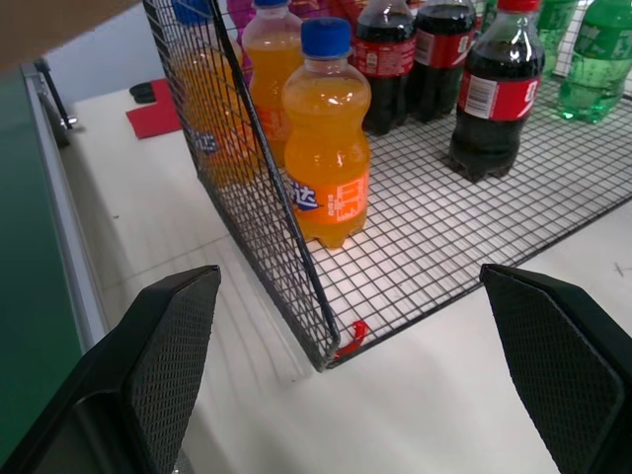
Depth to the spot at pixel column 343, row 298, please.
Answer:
The distance between the lens and the spot at pixel column 343, row 298 is 276 mm.
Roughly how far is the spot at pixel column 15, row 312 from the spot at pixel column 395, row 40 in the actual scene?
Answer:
The straight-line distance between the spot at pixel column 15, row 312 and the spot at pixel column 395, row 40 is 350 mm.
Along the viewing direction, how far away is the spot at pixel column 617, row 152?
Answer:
The spot at pixel column 617, row 152 sits 385 mm from the camera.
